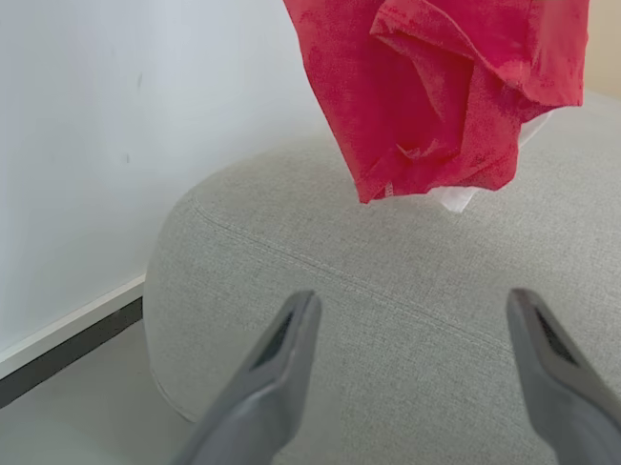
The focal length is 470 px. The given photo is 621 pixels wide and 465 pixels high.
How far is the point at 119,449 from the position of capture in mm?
583

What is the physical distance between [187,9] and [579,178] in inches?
21.14

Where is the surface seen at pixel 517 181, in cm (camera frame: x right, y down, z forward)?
(21.7, -5.5, 46.5)

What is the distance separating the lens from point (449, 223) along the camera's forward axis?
39.5 cm

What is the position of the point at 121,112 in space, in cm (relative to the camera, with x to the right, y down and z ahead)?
(-22.6, -14.6, 63.6)

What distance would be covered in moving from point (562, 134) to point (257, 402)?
663 millimetres

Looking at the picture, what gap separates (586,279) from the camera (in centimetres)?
34.2

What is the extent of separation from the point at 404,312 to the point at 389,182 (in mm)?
97

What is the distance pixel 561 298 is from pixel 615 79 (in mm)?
1386

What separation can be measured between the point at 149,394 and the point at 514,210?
1.721 feet

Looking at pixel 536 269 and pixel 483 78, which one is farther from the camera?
pixel 536 269

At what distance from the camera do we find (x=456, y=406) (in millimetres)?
315

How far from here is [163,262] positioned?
44.8 cm

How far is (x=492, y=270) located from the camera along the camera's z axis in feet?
1.156

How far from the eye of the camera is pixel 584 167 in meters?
0.518

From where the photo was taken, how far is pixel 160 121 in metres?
0.691

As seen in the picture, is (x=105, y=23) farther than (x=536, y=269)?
Yes

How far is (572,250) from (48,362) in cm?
64.9

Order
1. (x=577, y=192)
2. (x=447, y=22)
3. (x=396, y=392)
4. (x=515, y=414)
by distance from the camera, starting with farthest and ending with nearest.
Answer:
(x=577, y=192)
(x=396, y=392)
(x=515, y=414)
(x=447, y=22)

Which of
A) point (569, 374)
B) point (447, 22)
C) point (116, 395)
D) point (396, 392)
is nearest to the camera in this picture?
point (569, 374)

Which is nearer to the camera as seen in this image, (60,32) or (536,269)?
(536,269)

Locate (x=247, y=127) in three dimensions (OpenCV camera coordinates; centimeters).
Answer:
(-10.1, -17.9, 84.4)

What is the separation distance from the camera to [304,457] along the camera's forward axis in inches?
16.17
